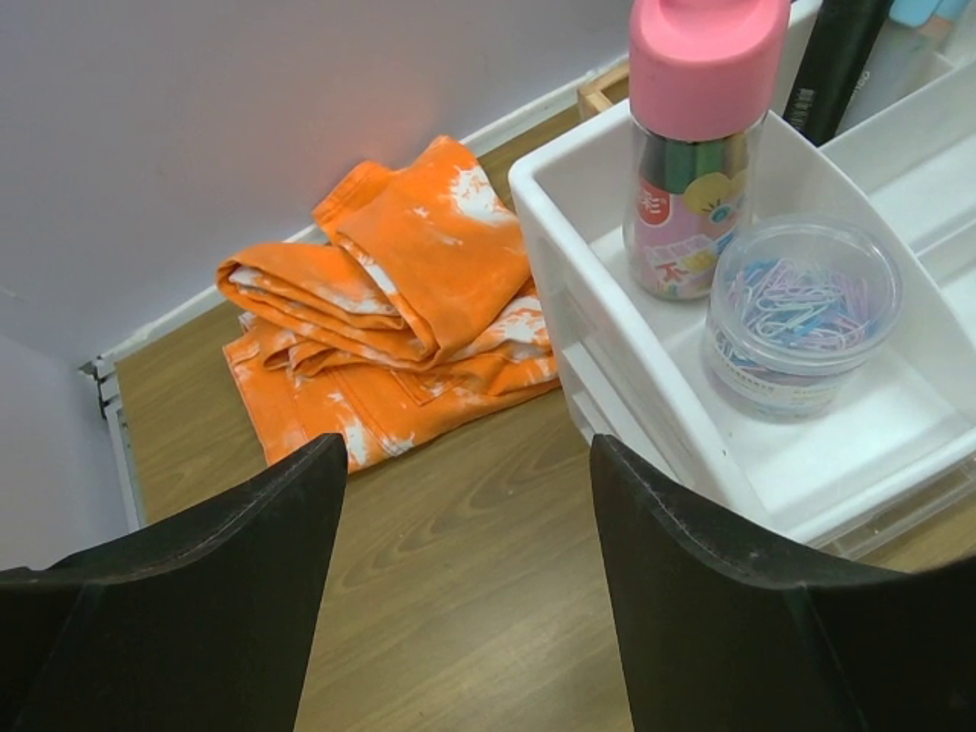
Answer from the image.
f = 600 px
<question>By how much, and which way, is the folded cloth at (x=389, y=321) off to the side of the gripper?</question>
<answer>7.3 cm to the left</answer>
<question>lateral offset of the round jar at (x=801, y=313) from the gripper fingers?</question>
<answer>11.3 cm to the right</answer>
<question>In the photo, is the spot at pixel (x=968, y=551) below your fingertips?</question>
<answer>yes</answer>
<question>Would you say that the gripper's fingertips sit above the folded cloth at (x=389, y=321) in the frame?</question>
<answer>no</answer>
